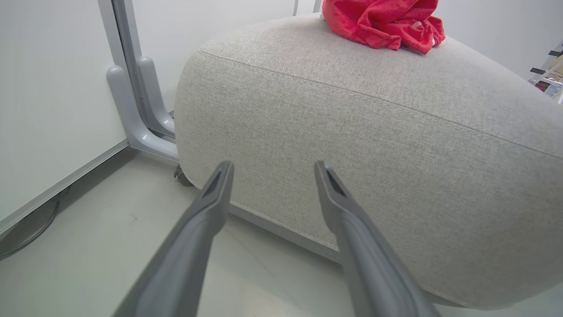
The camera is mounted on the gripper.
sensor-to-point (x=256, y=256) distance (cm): 40.9
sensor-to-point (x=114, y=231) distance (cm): 40.7
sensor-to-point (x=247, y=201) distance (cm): 33.3
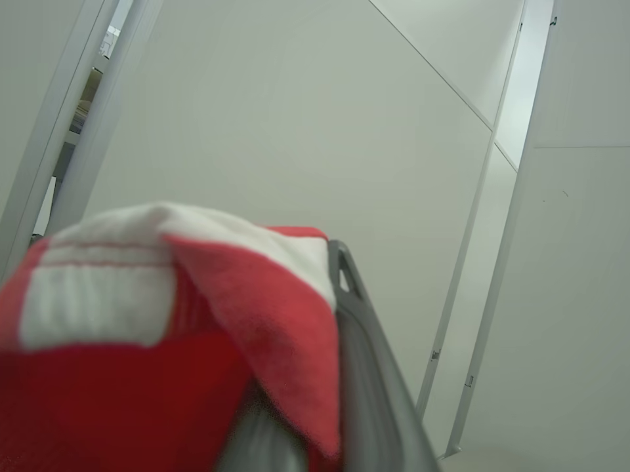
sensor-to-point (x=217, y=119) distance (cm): 52.6
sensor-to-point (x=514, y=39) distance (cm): 111.7
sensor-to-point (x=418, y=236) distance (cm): 95.6
